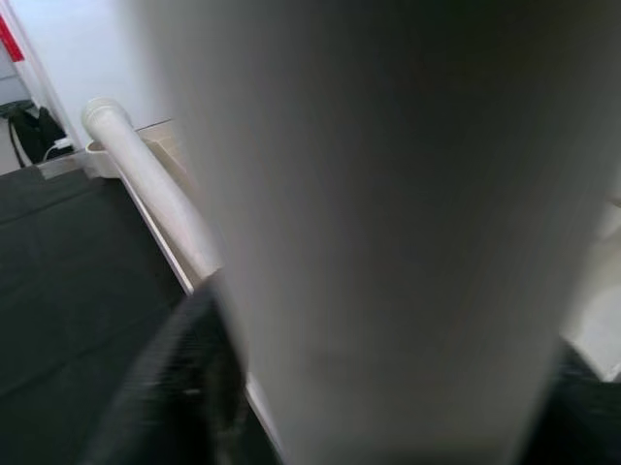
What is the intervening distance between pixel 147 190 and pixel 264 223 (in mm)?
336

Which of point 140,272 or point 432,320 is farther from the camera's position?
point 140,272

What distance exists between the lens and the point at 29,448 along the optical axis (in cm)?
21.7

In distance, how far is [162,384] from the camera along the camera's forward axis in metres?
0.064

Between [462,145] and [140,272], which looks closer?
[462,145]

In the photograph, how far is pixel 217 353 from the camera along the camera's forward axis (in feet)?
0.233

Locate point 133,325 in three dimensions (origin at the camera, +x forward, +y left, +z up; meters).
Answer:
(0.282, 0.123, -0.067)

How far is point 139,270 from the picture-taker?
0.326 m

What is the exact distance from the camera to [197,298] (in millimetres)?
80

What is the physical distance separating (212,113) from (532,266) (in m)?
0.051

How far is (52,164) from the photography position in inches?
20.56

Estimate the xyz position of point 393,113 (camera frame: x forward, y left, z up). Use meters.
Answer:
(0.049, -0.010, 0.014)

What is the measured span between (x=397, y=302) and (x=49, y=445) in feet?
0.795

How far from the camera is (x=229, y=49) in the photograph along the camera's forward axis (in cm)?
5.3

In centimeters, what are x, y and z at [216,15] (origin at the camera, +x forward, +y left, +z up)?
(5.1, 1.2, 2.8)

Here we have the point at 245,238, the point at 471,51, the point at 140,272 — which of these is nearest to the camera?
the point at 471,51

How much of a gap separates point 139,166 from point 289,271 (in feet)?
1.200

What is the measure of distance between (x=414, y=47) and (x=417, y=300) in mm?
35

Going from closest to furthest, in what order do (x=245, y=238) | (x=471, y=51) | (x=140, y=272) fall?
(x=471, y=51) → (x=245, y=238) → (x=140, y=272)

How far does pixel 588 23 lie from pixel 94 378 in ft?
0.938

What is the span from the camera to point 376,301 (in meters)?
0.062

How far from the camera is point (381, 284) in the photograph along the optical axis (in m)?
0.060
